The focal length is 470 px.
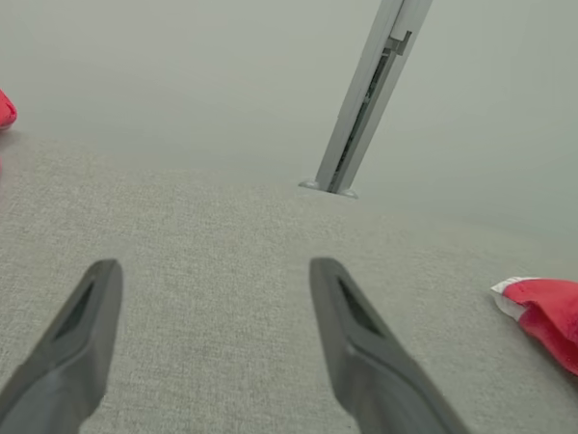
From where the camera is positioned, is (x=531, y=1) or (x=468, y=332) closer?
(x=468, y=332)

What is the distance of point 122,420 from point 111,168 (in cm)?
25.4

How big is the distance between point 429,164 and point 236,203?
55.5cm

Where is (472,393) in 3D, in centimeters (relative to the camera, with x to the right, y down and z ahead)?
(10.2, 9.9, 27.3)

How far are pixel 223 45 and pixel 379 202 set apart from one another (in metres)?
0.385

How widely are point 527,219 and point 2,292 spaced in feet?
3.064

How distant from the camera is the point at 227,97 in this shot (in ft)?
2.503

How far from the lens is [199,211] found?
0.364 meters

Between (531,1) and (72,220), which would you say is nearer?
(72,220)

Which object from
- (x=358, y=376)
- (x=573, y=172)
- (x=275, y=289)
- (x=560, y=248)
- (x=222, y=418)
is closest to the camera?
(x=358, y=376)

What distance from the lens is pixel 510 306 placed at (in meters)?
0.359

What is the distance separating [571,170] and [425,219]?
1.807 ft

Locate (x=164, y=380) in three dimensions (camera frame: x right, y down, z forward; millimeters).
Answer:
(-58, 77, 213)

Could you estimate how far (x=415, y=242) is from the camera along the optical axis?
42.9 centimetres

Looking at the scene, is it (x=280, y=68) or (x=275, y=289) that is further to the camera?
(x=280, y=68)

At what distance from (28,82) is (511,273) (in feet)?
2.344

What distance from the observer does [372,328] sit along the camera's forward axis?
3.41 inches

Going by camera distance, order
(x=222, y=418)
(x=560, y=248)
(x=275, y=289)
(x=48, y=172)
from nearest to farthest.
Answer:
(x=222, y=418) < (x=275, y=289) < (x=48, y=172) < (x=560, y=248)

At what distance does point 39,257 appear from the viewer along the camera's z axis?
25.8cm

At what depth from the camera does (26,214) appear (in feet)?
0.954

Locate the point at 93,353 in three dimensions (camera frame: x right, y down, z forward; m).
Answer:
(-0.033, 0.023, 0.076)

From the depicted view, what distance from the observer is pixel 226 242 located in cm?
33.3

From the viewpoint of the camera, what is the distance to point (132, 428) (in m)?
0.188
